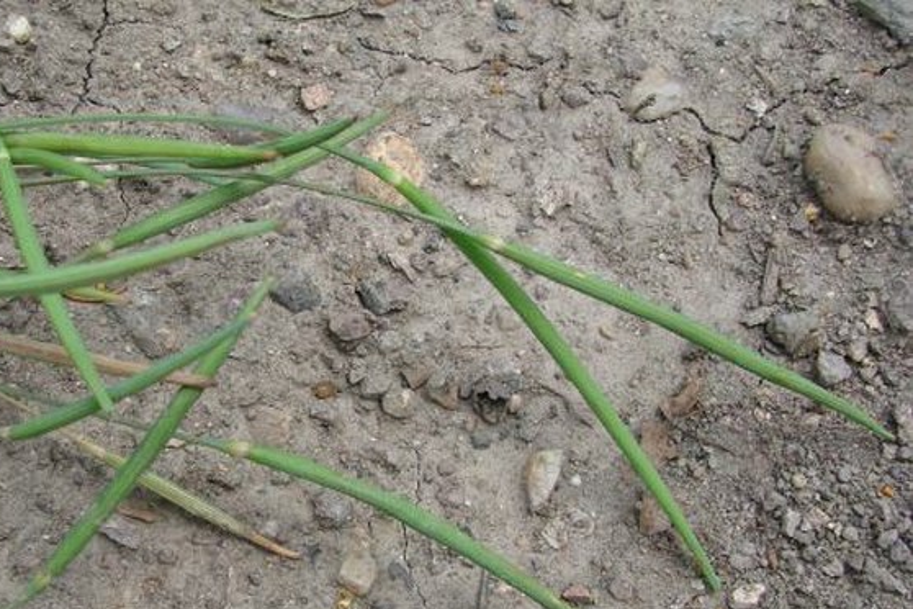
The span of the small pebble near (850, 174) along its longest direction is 2.3 centimetres.
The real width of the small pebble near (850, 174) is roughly 1.5 centimetres.
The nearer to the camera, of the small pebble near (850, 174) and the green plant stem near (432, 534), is the green plant stem.
